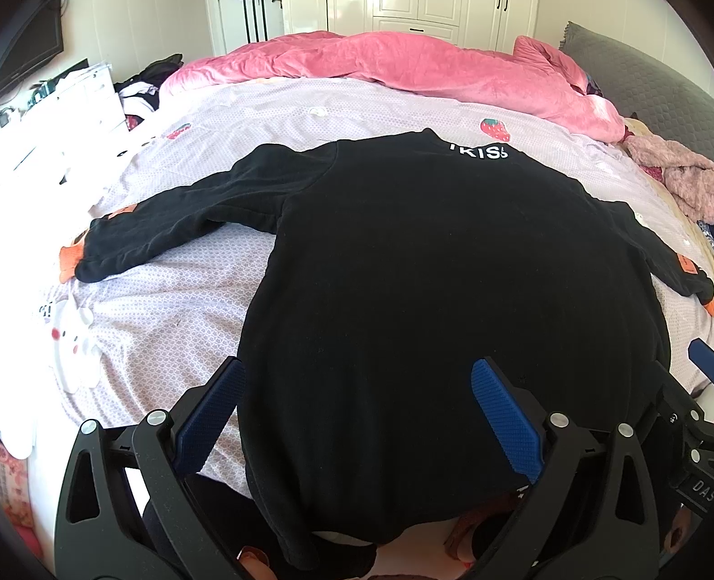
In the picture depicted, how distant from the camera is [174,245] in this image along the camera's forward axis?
0.683 feet

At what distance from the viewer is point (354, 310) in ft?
0.592

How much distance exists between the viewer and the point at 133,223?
0.758 ft

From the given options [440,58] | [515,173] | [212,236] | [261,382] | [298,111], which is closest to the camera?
[261,382]

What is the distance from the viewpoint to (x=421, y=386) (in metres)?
0.157

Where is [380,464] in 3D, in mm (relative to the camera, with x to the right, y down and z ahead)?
(13, 97, 133)

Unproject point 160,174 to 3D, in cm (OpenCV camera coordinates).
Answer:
(-28.6, -16.6, 30.7)

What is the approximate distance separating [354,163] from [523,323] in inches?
9.22

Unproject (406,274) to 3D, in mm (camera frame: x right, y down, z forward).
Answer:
(36, -11, 201)

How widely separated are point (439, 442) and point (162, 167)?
0.472 metres

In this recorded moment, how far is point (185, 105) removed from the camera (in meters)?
0.534

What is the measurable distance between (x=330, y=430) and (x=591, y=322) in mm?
225

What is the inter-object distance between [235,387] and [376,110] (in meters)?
0.472

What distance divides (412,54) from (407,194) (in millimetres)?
482

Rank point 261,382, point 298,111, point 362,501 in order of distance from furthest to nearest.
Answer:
point 298,111 → point 261,382 → point 362,501

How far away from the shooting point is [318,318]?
0.175 meters

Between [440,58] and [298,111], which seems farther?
[440,58]

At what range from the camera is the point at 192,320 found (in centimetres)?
18.2

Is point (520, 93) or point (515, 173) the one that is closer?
point (515, 173)

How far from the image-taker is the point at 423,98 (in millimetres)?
449

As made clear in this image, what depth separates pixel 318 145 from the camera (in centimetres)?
33.5

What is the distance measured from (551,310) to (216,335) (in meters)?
0.254
